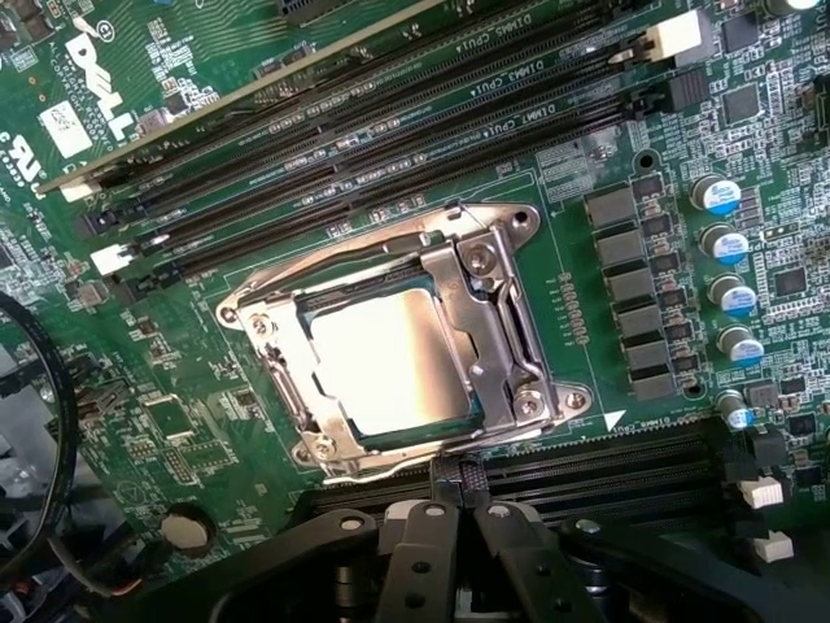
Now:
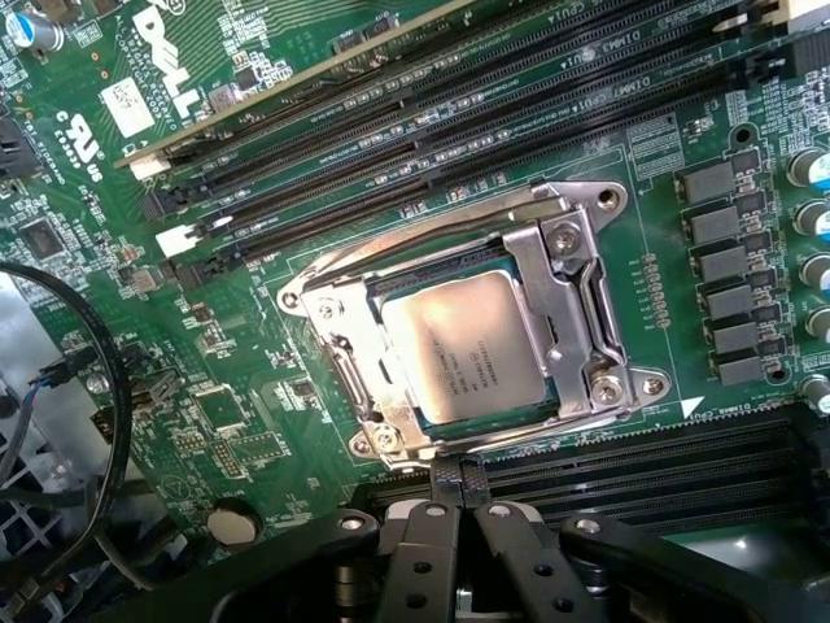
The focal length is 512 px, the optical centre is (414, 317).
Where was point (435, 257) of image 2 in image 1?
[360, 275]
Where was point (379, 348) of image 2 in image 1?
[312, 362]
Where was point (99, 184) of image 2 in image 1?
[43, 202]
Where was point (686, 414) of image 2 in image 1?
[610, 427]
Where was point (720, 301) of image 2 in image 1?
[631, 320]
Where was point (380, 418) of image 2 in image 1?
[317, 429]
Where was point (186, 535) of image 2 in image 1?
[143, 539]
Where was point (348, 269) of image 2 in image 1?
[279, 285]
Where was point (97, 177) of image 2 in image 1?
[41, 195]
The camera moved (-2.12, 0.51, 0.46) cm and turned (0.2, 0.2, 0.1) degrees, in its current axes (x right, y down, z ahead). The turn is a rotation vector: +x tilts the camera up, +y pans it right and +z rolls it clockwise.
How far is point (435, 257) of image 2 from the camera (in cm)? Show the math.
In image 1: (360, 275)
Lens distortion: small
With the camera's turn undone = (360, 275) rotated by (-0.2, -0.2, -0.1) degrees = (358, 277)
Parallax in x = 358 − 435 = -77 px
Pixels from centre = 358 − 414 = -56 px
Depth = (focal length × move right − pixels from centre × move ahead) / parallax = (512 × (-2.12) − (-56) × 0.46) / (-77) = (-1085.44 − (-25.76)) / (-77) = -1059.68 / (-77) = 13.8 cm
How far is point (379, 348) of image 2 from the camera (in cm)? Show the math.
In image 1: (312, 362)
Lens distortion: small
With the camera's turn undone = (312, 362) rotated by (-0.2, -0.2, -0.1) degrees = (310, 364)
Parallax in x = 310 − 379 = -69 px
Pixels from centre = 310 − 414 = -104 px
Depth = (focal length × move right − pixels from centre × move ahead) / parallax = (512 × (-2.12) − (-104) × 0.46) / (-69) = (-1085.44 − (-47.84)) / (-69) = -1037.6 / (-69) = 15.0 cm
